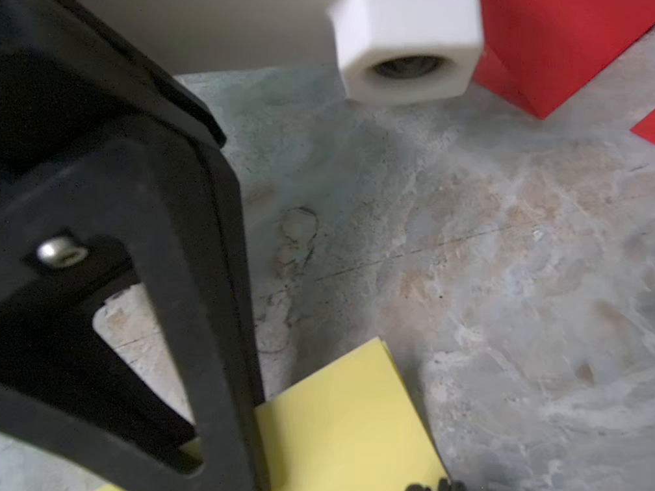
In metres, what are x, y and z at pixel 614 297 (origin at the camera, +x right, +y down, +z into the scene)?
(0.076, 0.013, 0.102)

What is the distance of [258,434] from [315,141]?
120mm

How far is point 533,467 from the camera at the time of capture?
0.087m

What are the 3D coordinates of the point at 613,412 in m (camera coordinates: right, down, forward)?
(0.065, 0.035, 0.086)

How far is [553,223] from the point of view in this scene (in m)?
0.123

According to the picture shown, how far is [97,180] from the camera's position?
0.284 ft

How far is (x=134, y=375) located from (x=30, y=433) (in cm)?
2.4

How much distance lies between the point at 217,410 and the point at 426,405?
0.048 m

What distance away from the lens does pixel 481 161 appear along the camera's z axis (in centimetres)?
14.9

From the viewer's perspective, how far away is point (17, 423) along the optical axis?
0.098 metres

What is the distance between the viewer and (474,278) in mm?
122

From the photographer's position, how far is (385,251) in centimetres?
14.2

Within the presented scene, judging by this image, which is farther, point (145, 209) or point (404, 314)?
point (404, 314)

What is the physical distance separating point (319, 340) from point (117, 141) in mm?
71

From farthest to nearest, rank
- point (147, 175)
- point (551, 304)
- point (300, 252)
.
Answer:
point (300, 252) → point (551, 304) → point (147, 175)

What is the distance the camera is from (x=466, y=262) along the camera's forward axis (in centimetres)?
12.7

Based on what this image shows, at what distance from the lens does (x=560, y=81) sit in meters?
0.152

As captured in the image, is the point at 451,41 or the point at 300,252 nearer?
the point at 451,41

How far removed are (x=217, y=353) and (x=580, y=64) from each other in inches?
6.15

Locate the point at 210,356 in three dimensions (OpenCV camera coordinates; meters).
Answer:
(-0.022, 0.021, 0.094)

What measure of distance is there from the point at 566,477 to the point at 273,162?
15.2cm

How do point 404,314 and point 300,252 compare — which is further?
point 300,252

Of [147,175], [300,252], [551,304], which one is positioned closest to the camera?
[147,175]
